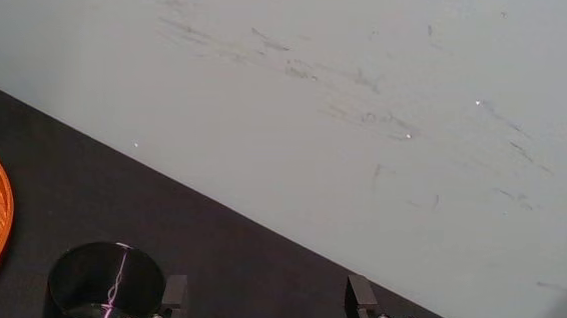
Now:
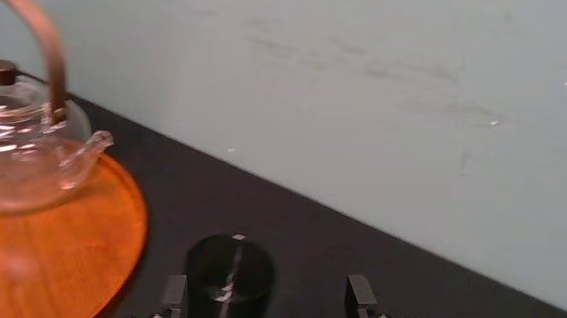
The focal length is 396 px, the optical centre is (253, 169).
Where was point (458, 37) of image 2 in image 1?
[381, 44]
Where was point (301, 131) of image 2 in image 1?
[213, 129]
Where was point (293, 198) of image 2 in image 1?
[199, 202]
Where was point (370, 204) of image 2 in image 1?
[281, 212]
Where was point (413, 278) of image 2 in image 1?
[320, 293]
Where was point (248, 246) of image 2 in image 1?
[136, 255]
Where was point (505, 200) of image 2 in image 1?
[413, 215]
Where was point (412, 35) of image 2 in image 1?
[336, 37]
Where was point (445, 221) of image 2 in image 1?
[355, 234]
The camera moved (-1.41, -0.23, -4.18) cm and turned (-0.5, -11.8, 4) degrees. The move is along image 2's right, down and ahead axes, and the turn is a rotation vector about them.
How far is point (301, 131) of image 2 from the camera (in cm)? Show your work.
Match in image 1: (213, 129)
Lens distortion: small
With the camera's turn undone = (213, 129) rotated by (0.5, 11.8, -4) degrees = (292, 126)
Disparity in x = 292 − 301 = -9 px, too small to triangulate
Estimated depth ≈ 46.7 cm
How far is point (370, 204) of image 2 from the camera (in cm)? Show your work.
Match in image 1: (281, 212)
Lens distortion: small
With the camera's turn undone = (281, 212) rotated by (0.5, 11.8, -4) degrees = (368, 205)
Disparity in x = 368 − 370 = -2 px, too small to triangulate
Estimated depth ≈ 46.2 cm
